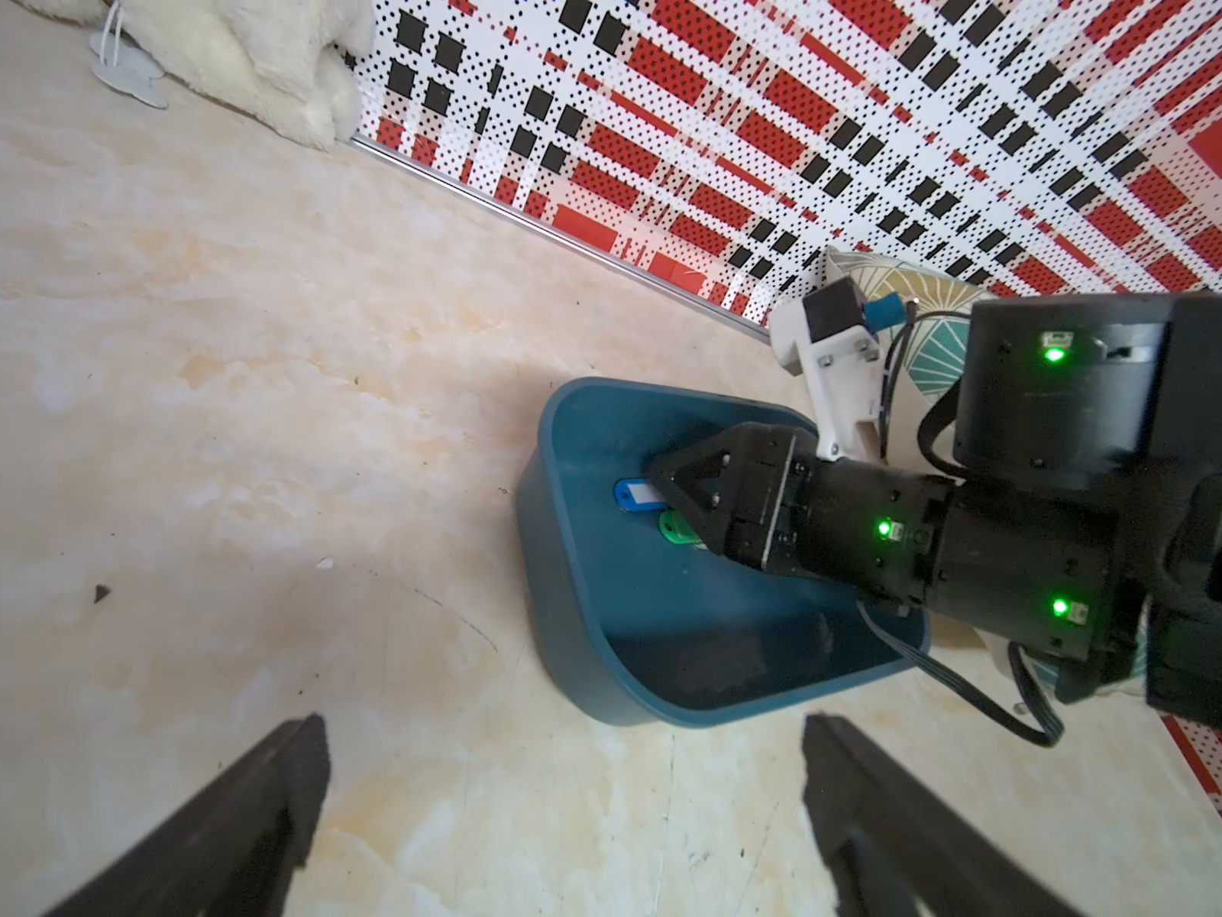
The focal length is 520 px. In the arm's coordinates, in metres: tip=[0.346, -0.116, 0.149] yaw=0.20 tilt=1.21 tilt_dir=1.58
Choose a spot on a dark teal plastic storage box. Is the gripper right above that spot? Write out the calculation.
Dark teal plastic storage box: at (683, 638)
Going straight down, the gripper lands at: (391, 828)
Gap right in the picture ≈ 0.147 m
Gap up in the picture ≈ 0.091 m
Picture right, in the arm's axes = (cos(yaw), sin(yaw)) = (cos(0.20), sin(0.20)) = (0.980, 0.199)
Picture up, in the arm's axes = (-sin(yaw), cos(yaw)) = (-0.199, 0.980)
Move = gap right × picture right + gap up × picture up = 0.147 × (0.980, 0.199) + 0.091 × (-0.199, 0.980) = (0.126, 0.118) m
New position = tip + move = (0.346, -0.116) + (0.126, 0.118) = (0.472, 0.002) m
Length of the move = √(0.126² + 0.118²) = 0.173 m
Lined up (within 0.02 m)? 0.173 ≥ 0.02, so no
